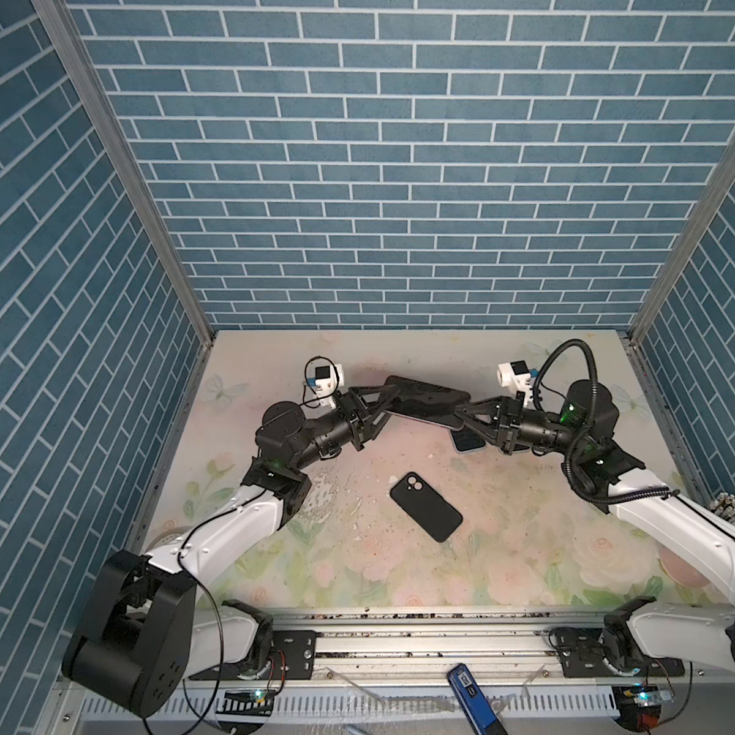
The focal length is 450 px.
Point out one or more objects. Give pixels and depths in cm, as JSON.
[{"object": "black phone case", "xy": [430, 509], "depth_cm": 92.7}, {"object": "blue phone black screen", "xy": [462, 443], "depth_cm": 100.4}, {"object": "blue handheld device", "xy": [478, 712], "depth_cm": 69.0}, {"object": "pink cup", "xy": [728, 505], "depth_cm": 73.1}]
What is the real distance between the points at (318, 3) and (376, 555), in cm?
95.0
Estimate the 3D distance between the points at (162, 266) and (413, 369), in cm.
65.0
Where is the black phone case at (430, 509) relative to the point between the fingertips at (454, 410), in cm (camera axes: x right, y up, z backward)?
-2.8, -21.9, -20.8
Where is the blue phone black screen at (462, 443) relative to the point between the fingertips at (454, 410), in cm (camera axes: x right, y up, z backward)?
4.9, -9.5, -28.4
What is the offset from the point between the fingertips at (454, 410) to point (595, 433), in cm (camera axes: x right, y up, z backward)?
17.5, -2.2, 11.7
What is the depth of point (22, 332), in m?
0.663
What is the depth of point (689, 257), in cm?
105.2
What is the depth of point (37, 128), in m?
0.696
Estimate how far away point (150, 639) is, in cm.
40.9
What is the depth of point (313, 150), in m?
0.891
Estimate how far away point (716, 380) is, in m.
0.963
